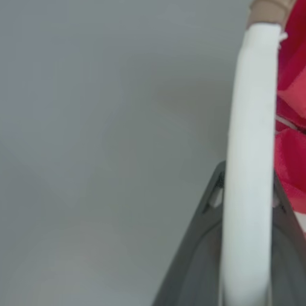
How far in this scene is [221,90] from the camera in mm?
270

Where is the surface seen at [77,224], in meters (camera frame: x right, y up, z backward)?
(-0.059, -0.058, -0.264)

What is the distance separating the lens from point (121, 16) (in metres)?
0.274

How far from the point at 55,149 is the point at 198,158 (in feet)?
0.382

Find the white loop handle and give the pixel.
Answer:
(250, 144)

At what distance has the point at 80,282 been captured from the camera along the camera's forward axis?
262 mm

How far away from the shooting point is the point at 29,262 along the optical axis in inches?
10.29

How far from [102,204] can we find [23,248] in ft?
0.217

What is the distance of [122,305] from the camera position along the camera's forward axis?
26.2cm

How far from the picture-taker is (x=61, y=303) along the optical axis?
261 mm

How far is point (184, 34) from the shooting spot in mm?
275

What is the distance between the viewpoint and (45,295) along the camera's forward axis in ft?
0.855

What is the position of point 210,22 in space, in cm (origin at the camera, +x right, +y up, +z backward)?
(5.4, 12.4, -27.6)

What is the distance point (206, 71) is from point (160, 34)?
52 millimetres

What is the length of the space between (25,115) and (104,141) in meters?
0.063
